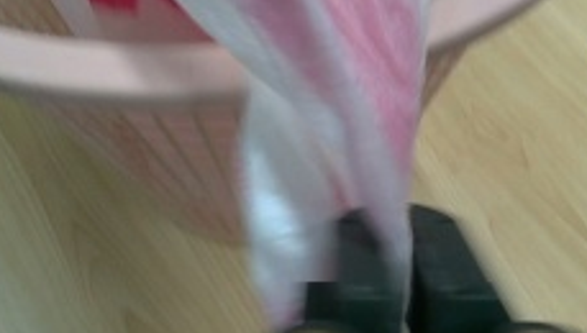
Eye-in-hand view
How much further from the lens than the spot at pixel column 70, row 67 is the spot at pixel column 57, row 229? (Unit: m)

0.252

please estimate depth for the spot at pixel column 44, row 229
(Unit: m)

0.377

Checking: how far is the spot at pixel column 534, row 90 from my camera right now? (Unit: m)

0.418

distance camera the spot at pixel column 116, row 221
(Unit: m)

0.379

depth of the spot at pixel column 75, row 206
(Unit: m)

0.385

The spot at pixel column 183, row 295 is how far from the spot at pixel column 44, row 229? (Unit: m)

0.103

what is distance between the spot at pixel column 534, row 90 and the spot at pixel column 57, row 229
(Unit: m)

0.355

